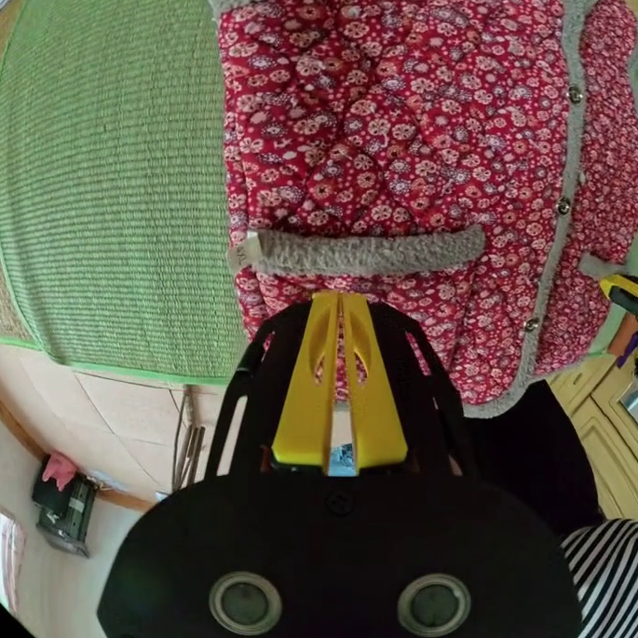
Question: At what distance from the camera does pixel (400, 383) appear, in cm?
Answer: 8.0 centimeters.

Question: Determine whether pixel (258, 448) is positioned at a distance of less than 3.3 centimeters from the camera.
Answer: Nope.

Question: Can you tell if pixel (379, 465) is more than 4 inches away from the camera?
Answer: Nope.

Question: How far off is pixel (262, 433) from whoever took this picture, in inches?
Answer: 2.7 inches.

